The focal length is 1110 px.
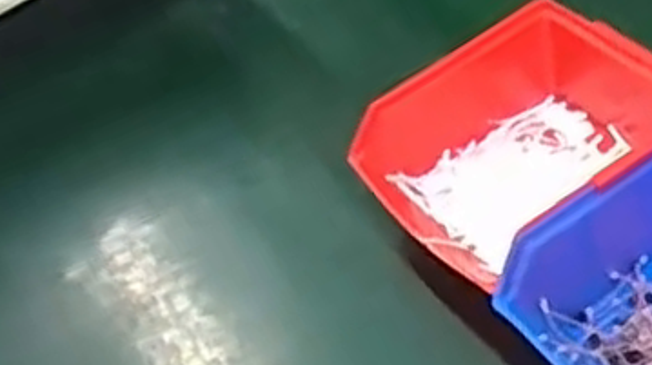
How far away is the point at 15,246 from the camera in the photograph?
63.3 cm

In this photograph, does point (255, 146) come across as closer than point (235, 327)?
No

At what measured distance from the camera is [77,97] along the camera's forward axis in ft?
2.350

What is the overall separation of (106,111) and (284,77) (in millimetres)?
109

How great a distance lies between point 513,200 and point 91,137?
0.905 ft

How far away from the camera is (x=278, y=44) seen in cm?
72.1

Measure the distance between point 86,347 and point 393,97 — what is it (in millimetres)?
188

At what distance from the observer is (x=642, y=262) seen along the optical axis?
1.643 ft

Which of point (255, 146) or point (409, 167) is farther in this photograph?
point (255, 146)

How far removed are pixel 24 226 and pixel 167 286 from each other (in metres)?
0.120

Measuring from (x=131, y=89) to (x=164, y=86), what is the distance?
0.79 inches

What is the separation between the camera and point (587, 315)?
1.592ft

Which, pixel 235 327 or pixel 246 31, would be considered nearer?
pixel 235 327

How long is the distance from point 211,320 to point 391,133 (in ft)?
0.404

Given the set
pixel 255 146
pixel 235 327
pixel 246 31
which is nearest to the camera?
pixel 235 327

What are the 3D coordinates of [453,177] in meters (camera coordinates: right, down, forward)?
(0.064, -0.003, 0.557)

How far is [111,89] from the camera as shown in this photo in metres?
0.709

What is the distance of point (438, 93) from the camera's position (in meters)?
0.549

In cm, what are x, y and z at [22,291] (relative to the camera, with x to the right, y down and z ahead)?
(-15.2, 5.5, 60.0)

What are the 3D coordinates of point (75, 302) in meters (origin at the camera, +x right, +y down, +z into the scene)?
(-0.122, 0.059, 0.581)

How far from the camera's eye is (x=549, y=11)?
55.8cm

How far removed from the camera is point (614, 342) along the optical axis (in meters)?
0.476

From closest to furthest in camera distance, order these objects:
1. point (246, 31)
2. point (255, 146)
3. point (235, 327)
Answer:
point (235, 327) → point (255, 146) → point (246, 31)
